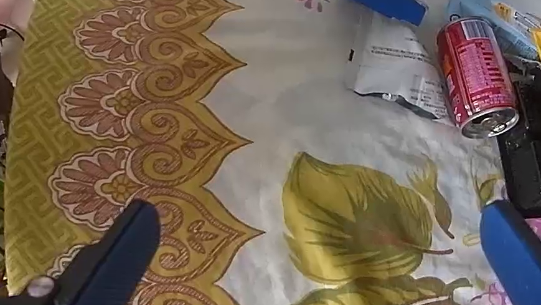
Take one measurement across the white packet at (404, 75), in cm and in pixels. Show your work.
True span ≈ 5.0 cm
Edges: (395, 102), (417, 39)
Apparent span = sqrt((417 - 395)^2 + (102 - 39)^2) = 67 px
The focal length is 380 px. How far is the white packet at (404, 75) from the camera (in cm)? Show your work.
Distance = focal length * true span / apparent span = 380 * 5.0 / 67 = 28.4 cm
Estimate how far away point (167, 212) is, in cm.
20.8
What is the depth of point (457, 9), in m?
0.311
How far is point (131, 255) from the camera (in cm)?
9.0
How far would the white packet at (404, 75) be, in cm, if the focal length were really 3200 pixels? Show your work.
Distance = focal length * true span / apparent span = 3200 * 5.0 / 67 = 238.8 cm
